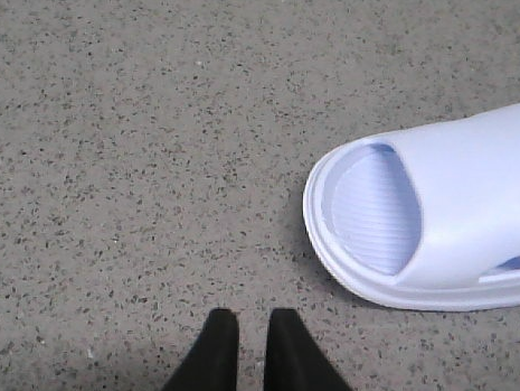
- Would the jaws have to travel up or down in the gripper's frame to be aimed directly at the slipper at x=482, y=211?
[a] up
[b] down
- b
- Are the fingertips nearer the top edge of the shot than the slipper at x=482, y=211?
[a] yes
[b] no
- b
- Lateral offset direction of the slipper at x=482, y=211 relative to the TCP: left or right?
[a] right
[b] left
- a
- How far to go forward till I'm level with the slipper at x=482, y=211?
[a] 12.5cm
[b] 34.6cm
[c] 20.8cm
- a
